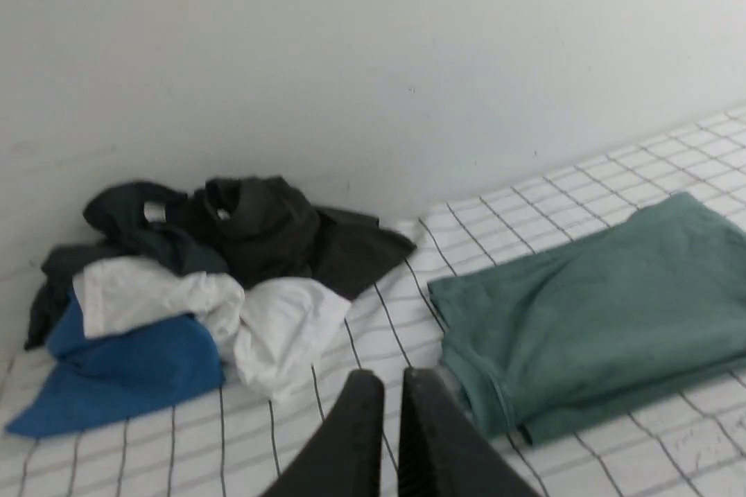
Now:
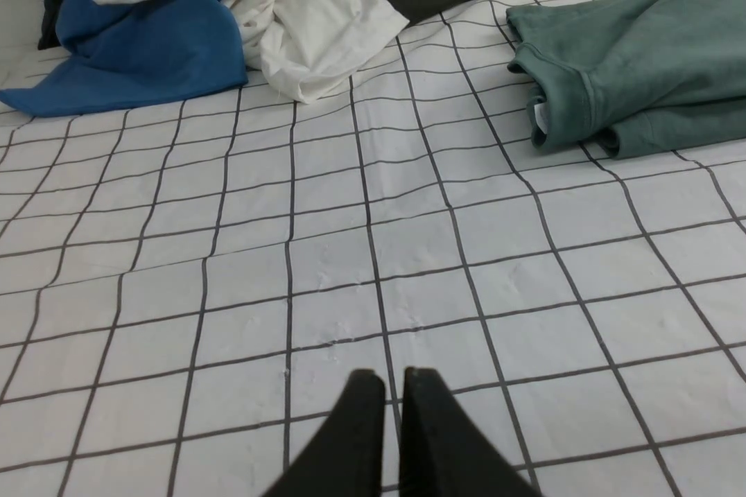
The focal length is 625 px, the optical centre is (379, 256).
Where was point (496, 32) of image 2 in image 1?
[422, 304]
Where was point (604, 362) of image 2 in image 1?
out of view
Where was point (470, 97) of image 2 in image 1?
hidden
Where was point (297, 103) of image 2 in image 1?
[272, 403]
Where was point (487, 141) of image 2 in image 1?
hidden
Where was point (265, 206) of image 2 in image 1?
out of view
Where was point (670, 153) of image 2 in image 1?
[572, 439]
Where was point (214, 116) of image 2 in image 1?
[203, 425]
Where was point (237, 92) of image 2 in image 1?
[218, 392]
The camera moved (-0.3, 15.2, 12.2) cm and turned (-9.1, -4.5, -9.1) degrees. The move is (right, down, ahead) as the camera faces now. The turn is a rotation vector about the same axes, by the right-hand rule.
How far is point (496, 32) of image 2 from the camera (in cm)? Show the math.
Same point in image 1: (422, 304)
Lens distortion: small
Corrected for the turn = (422, 304) rotated by (9.1, 4.5, 9.1) degrees = (471, 215)
Disparity in y = 215 - 32 = 183 px
Pixels from centre = 215 - 256 = -41 px
Depth = (focal length × move down - pixels from centre × move ahead) / disparity = (625 × 15.2 - (-41) × 12.2) / 183 = (9500 - (-500.2)) / 183 = 10000.2 / 183 = 54.6 cm
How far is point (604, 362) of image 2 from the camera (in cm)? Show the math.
Same point in image 1: out of view, so can't triangulate
Estimated depth ≈ 27.2 cm
